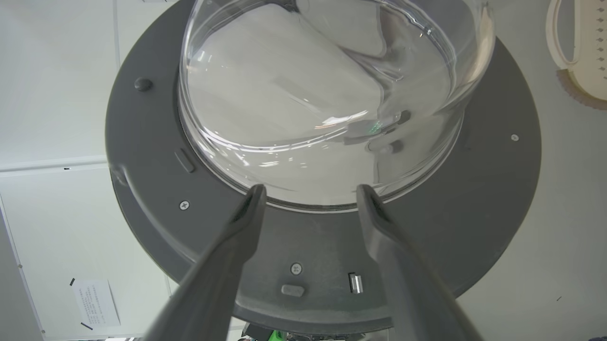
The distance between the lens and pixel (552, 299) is 18 in.
